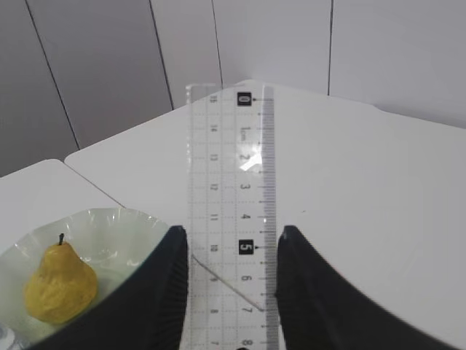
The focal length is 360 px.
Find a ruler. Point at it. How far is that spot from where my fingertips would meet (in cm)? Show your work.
Where the fingertips would meet: pixel (230, 236), depth ≈ 12.1 cm
Ruler: pixel (232, 211), depth ≈ 12.3 cm
Ahead = object depth - fingertip depth = 12.3 - 12.1 = 0.2 cm
Right of the fingertips ≈ 0.1 cm
Down from the fingertips ≈ -0.8 cm
Distance = sqrt(ahead^2 + right^2 + down^2) = sqrt(0.2^2 + 0.1^2 + (-0.8)^2) = 0.8 cm
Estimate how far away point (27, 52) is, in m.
1.11
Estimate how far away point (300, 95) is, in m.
0.99
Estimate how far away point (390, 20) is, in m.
0.76
